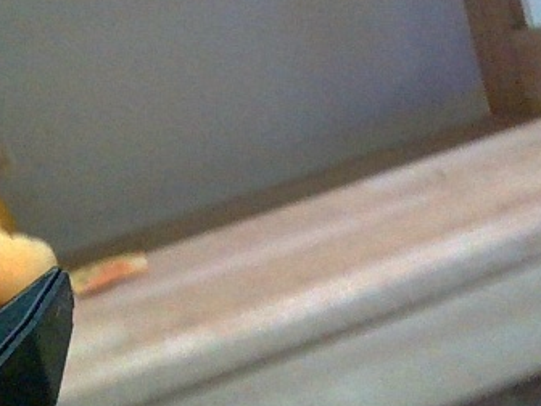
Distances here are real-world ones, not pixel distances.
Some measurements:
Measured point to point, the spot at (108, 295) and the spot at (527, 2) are 42 cm apart.
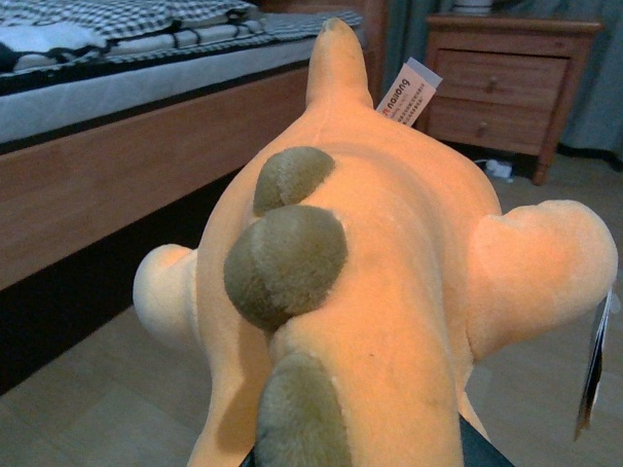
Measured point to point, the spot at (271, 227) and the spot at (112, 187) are 69 cm apart.
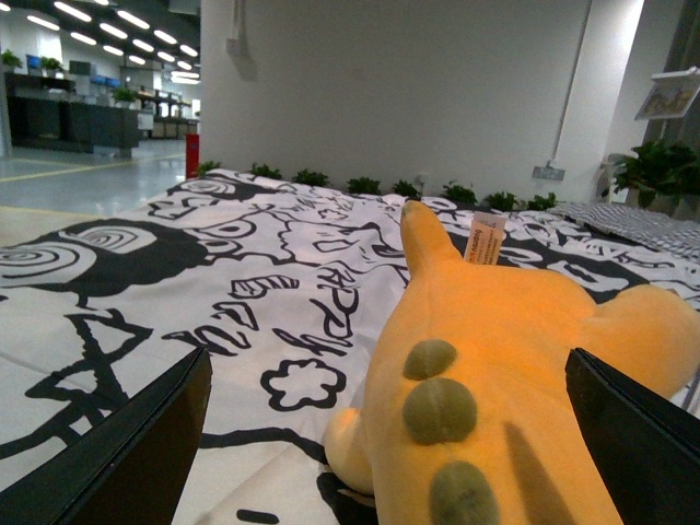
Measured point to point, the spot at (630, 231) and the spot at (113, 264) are 119 cm apart.
